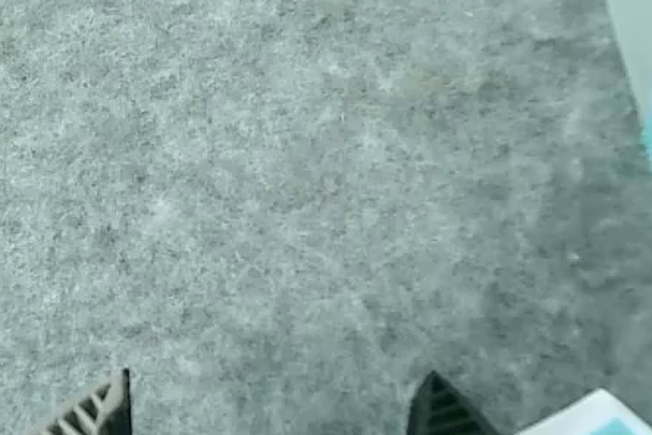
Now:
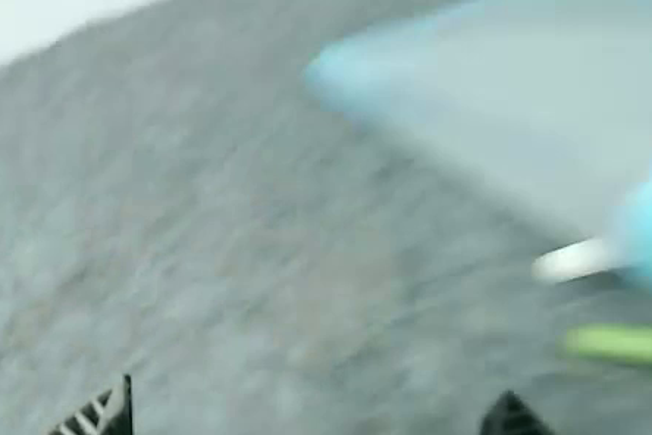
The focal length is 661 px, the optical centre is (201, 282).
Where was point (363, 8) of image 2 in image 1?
out of view
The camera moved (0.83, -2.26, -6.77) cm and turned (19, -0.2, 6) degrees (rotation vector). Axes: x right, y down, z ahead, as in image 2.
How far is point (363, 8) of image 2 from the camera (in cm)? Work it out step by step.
In image 1: out of view, so can't triangulate
Depth by eye ≈ 32.6 cm
